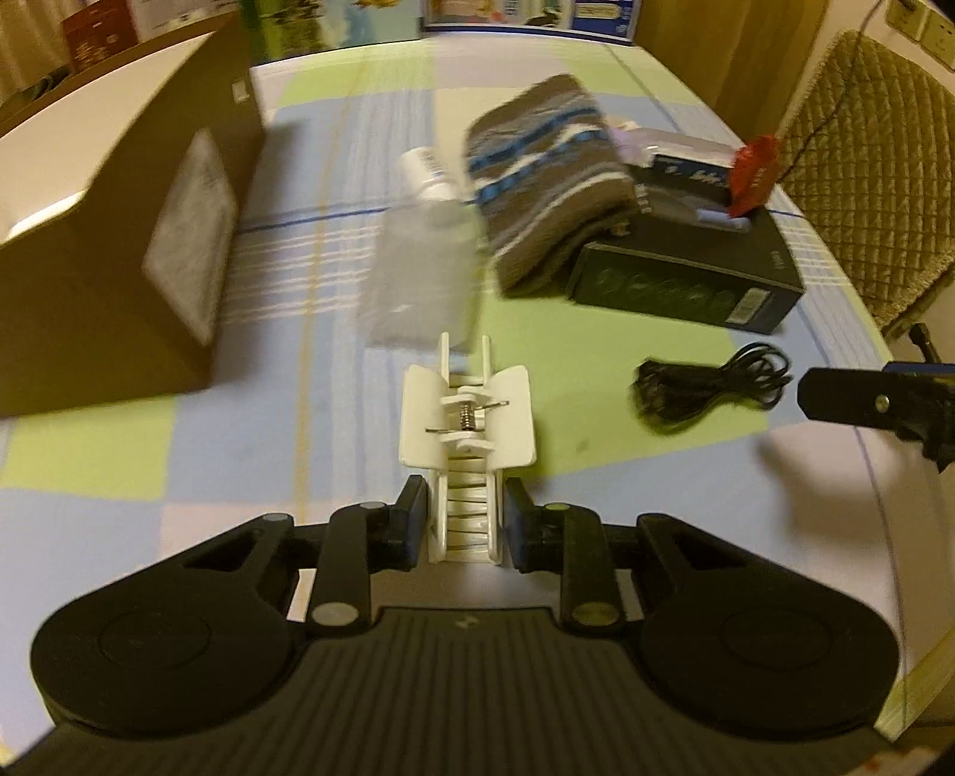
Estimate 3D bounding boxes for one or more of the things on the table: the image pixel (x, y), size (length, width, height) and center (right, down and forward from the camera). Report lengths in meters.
black coiled cable: [757, 374]; [0.115, 0.033, 0.019]; [0.127, -0.003, 0.193] m
clear plastic bottle: [421, 283]; [0.118, 0.058, 0.023]; [-0.027, -0.079, 0.222] m

